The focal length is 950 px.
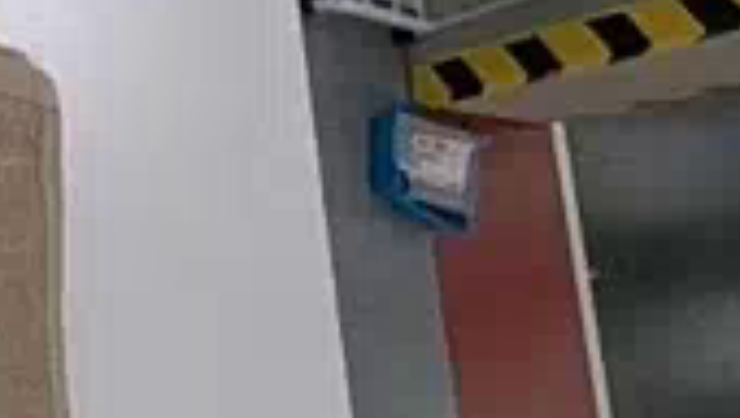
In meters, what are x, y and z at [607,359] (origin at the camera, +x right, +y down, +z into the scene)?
(0.728, 0.467, 3.043)

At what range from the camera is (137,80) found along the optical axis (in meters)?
0.390

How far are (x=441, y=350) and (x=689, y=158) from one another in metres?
2.527

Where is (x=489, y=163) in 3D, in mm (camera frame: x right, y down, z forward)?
(309, -123, 2546)

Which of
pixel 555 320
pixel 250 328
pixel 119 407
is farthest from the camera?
pixel 555 320

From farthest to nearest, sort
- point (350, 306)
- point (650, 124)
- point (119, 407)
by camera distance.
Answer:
point (650, 124)
point (350, 306)
point (119, 407)

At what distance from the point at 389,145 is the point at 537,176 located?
91.8 centimetres

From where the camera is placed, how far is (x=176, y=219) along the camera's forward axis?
397 mm

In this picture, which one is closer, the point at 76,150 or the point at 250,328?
the point at 76,150

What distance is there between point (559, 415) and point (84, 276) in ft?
8.078

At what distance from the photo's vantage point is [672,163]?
160.47 inches

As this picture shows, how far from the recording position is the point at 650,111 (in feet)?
12.855

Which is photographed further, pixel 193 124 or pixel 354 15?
pixel 354 15

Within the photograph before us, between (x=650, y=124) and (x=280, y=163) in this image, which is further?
(x=650, y=124)

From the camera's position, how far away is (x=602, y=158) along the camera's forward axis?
3.343 m

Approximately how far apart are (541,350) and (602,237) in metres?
0.705

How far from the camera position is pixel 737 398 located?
4.303 metres

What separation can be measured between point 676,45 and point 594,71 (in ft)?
0.671

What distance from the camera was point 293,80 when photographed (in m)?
0.478

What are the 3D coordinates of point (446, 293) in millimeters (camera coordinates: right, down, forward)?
(170, 196, 2232)

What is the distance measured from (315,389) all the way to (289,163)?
0.362ft

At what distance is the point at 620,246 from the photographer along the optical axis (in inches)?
131.32

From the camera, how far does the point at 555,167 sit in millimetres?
2943
